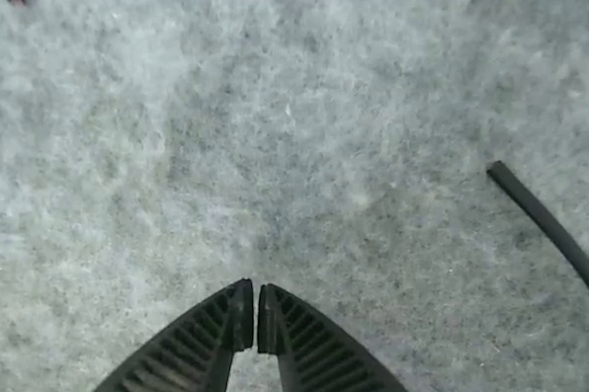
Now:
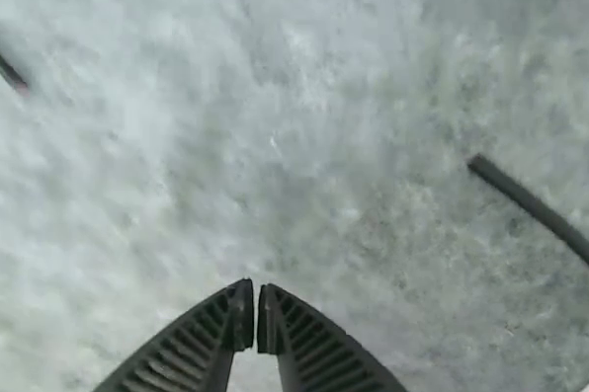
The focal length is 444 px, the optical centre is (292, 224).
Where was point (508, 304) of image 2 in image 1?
[501, 319]
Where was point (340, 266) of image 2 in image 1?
[337, 254]
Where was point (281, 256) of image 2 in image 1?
[277, 234]
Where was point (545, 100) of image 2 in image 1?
[575, 115]
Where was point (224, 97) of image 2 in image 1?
[245, 51]
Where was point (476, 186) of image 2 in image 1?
[492, 193]
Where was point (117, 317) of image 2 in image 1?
[86, 274]
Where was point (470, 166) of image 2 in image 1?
[489, 172]
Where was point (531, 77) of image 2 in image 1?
[566, 89]
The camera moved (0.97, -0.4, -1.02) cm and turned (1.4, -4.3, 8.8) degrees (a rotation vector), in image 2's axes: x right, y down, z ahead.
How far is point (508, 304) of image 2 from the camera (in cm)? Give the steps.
Same point in image 1: (501, 319)
Lens distortion: small
Corrected for the turn = (501, 319) rotated by (-1.4, 4.3, -8.8) degrees = (558, 297)
Parallax in x = 558 - 508 = 50 px
Pixels from centre = 558 - 292 = 266 px
Depth = (focal length * move right - pixels from centre * move ahead) / parallax = (444 * 0.97 - 266 * (-1.02)) / 50 = (430.68 - (-271.32)) / 50 = 702 / 50 = 14.0 cm
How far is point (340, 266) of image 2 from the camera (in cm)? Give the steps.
Same point in image 1: (337, 254)
Lens distortion: small
Corrected for the turn = (337, 254) rotated by (-1.4, 4.3, -8.8) degrees = (376, 255)
Parallax in x = 376 - 340 = 36 px
Pixels from centre = 376 - 292 = 84 px
Depth = (focal length * move right - pixels from centre * move ahead) / parallax = (444 * 0.97 - 84 * (-1.02)) / 36 = (430.68 - (-85.68)) / 36 = 516.36 / 36 = 14.3 cm
